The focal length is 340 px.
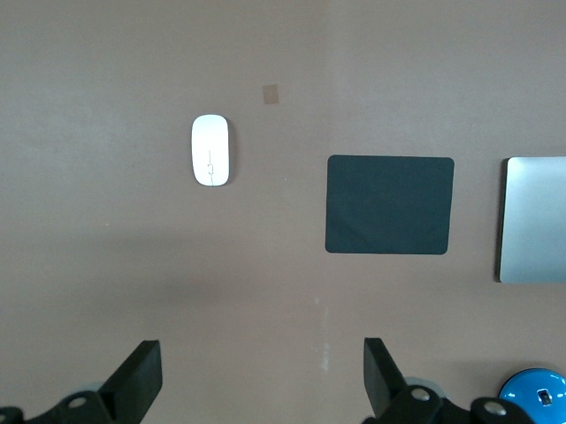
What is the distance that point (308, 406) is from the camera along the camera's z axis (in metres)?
0.615

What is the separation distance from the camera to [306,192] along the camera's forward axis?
0.562 meters

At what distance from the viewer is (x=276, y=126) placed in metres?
0.547

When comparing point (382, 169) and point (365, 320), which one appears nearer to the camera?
point (382, 169)

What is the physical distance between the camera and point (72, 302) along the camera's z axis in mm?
591

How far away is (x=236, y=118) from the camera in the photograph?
1.787ft

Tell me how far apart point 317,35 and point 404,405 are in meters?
0.542

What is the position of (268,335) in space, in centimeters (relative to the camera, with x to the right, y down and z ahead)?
(-3.0, 20.9, 59.7)

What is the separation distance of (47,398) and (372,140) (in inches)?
28.79

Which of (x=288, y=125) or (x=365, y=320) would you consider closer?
(x=288, y=125)

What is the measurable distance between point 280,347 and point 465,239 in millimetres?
366

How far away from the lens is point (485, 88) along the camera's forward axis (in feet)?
1.761

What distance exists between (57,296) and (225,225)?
323 mm

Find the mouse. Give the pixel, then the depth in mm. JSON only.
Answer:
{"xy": [211, 151], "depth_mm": 546}

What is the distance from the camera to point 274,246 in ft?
1.888

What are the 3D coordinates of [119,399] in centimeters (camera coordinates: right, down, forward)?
(-5.6, 6.2, 11.5)

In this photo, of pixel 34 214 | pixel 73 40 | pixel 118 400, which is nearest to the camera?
pixel 118 400

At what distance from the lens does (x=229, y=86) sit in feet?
1.763
